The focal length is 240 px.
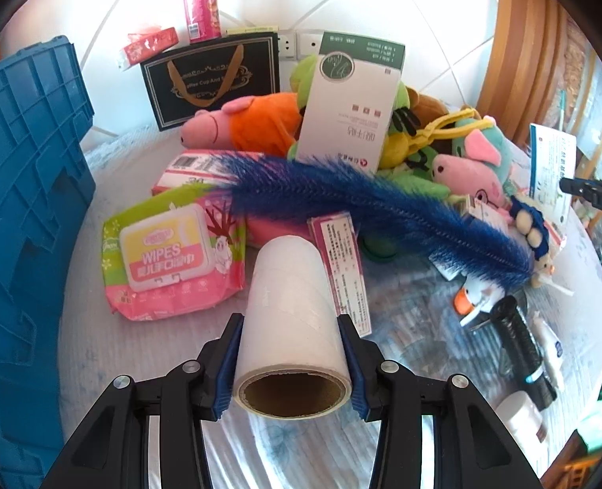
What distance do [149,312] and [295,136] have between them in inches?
10.46

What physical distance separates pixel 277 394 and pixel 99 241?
1.061 ft

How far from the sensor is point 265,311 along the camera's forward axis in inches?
3.79

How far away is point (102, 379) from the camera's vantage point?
151mm

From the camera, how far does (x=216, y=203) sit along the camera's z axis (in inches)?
7.76

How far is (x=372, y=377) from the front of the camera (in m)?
0.072

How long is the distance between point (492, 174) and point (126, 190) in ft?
1.738

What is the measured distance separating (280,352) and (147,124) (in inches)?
26.29

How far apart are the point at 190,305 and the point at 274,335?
13.7 centimetres

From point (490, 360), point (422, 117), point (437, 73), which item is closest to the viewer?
point (490, 360)

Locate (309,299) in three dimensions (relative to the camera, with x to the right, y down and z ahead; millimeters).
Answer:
(4, 24, 105)

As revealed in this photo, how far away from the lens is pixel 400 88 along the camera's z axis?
0.768 feet

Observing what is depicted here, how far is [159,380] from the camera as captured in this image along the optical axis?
6.7 centimetres

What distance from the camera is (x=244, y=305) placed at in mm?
210

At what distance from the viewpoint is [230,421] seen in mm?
147

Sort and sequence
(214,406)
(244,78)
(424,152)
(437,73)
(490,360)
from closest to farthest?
(214,406) < (490,360) < (424,152) < (244,78) < (437,73)

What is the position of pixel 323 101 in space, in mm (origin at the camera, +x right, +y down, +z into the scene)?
(21, -127, 191)

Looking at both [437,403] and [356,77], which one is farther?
[356,77]

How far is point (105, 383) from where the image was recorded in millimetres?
150

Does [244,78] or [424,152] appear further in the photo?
[244,78]

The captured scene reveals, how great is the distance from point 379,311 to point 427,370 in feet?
0.235

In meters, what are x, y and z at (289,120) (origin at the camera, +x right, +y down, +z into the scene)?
(-0.014, -0.159, 0.286)

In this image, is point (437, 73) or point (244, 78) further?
point (437, 73)
